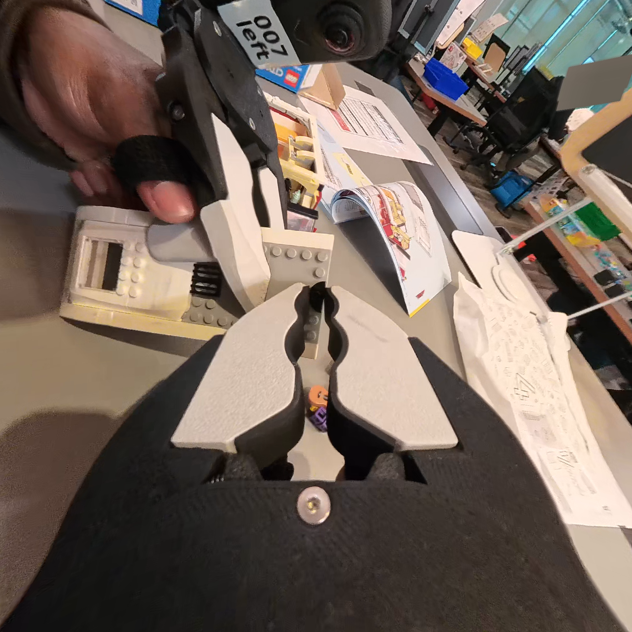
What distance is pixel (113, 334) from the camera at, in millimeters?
180 millimeters

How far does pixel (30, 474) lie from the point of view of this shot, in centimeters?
13.8 centimeters

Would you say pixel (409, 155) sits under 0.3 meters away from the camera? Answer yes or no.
no

